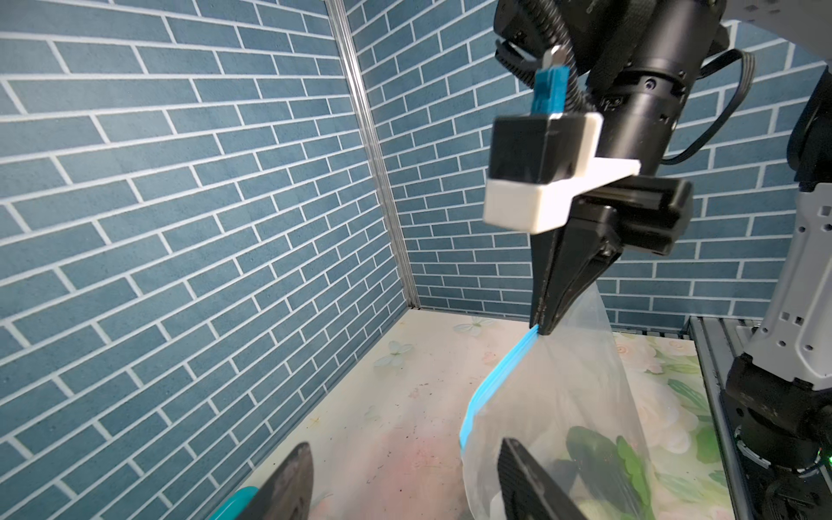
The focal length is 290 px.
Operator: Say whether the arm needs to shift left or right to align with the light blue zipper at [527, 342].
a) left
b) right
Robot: b
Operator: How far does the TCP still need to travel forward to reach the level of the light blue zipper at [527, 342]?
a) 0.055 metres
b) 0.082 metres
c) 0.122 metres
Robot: b
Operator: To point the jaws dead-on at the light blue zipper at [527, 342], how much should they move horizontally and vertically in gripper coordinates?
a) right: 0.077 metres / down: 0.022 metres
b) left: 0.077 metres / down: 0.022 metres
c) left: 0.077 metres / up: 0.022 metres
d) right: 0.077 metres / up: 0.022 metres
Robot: a
